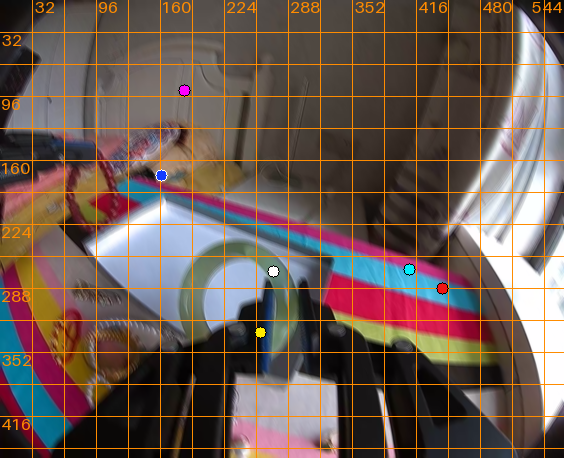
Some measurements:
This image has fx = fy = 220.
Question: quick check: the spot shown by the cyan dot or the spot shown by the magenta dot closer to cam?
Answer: The spot shown by the cyan dot

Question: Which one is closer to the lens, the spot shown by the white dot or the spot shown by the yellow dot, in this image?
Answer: The spot shown by the yellow dot

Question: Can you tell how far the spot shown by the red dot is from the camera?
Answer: 11.7 in

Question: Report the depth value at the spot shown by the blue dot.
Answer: 29.1 in

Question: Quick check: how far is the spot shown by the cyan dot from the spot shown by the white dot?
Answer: 12.1 in

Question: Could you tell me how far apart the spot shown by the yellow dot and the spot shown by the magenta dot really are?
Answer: 48.7 in

